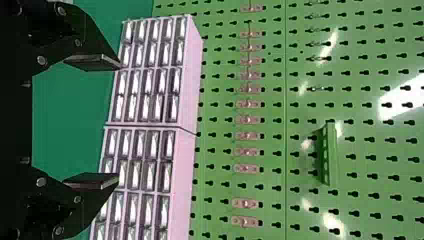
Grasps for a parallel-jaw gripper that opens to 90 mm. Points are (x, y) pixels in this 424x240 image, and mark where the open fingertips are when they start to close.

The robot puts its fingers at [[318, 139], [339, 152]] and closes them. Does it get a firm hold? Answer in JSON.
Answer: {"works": true}

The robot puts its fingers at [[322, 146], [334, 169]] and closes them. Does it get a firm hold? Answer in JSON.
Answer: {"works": false, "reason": "too_narrow"}

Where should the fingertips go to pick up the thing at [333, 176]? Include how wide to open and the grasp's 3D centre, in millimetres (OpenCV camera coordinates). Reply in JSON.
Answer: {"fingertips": [[314, 151], [343, 150]], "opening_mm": 72, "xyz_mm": [309, 78, 574]}

